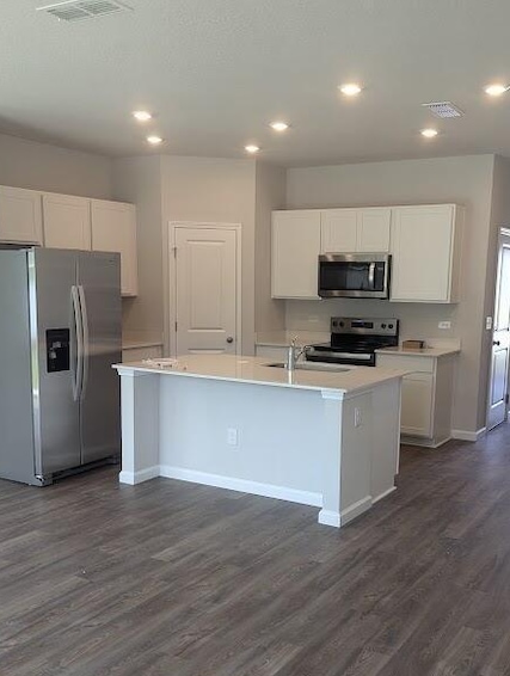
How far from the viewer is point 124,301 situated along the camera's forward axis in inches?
286

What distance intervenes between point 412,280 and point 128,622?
463cm

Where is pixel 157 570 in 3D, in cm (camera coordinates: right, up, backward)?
(-53, -125, -363)

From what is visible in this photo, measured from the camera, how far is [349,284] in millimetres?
6992

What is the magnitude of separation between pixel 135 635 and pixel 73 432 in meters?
2.68

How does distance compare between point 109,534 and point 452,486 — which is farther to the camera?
point 452,486

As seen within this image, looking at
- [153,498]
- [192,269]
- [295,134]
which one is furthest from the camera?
[192,269]

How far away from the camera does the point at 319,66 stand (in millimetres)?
4011

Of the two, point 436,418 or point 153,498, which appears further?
point 436,418

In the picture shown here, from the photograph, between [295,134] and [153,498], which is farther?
[295,134]

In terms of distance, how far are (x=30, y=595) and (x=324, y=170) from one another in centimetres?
549

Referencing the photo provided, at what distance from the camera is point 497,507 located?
4.69 metres

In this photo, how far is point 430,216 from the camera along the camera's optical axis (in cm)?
656

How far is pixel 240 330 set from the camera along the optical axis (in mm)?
7259

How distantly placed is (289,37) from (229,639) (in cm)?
291

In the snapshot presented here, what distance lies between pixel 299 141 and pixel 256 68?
211 centimetres

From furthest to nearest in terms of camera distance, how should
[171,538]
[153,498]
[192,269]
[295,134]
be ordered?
[192,269] → [295,134] → [153,498] → [171,538]

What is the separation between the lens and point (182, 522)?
4368 mm

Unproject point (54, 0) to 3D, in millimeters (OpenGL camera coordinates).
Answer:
(-878, 1475, -3189)

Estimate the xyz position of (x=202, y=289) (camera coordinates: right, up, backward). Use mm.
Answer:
(-533, 485, -7109)

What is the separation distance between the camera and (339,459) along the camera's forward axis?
4272 millimetres

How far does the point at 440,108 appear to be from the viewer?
4.84 meters

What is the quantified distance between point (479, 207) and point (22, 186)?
4.23 m
